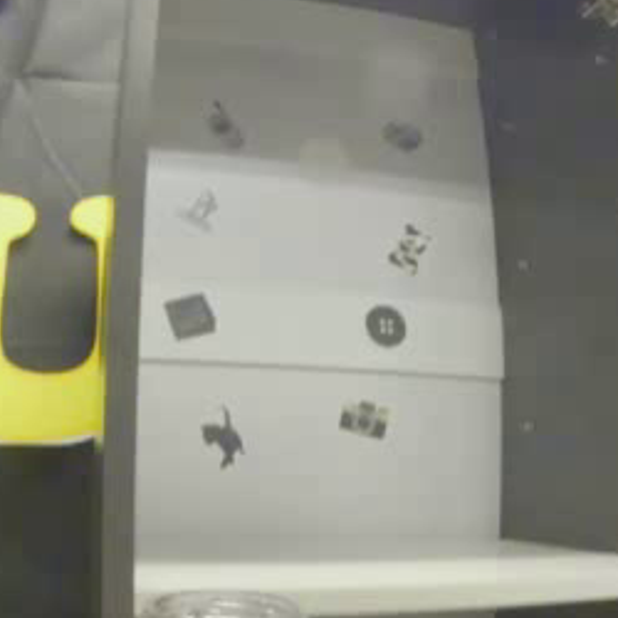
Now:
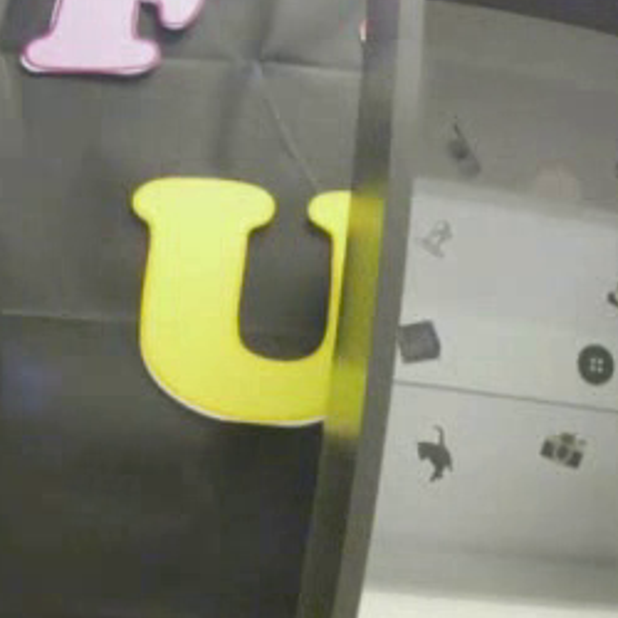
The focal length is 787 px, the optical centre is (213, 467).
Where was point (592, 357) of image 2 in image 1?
[380, 318]
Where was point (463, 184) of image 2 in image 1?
[227, 156]
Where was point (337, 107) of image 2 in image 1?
[98, 116]
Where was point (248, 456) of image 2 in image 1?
[23, 485]
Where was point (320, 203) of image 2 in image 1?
[82, 209]
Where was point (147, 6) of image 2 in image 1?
out of view
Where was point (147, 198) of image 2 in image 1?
out of view
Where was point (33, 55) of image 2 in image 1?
out of view
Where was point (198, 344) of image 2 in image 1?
out of view
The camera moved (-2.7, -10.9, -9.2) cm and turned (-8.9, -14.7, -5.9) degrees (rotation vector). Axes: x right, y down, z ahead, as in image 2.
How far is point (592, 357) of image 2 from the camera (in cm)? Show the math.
Same point in image 1: (380, 318)
Lens distortion: too large to triangulate
Depth ≈ 70.5 cm
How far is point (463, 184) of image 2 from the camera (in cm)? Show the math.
Same point in image 1: (227, 156)
Lens distortion: too large to triangulate
Depth ≈ 69.5 cm
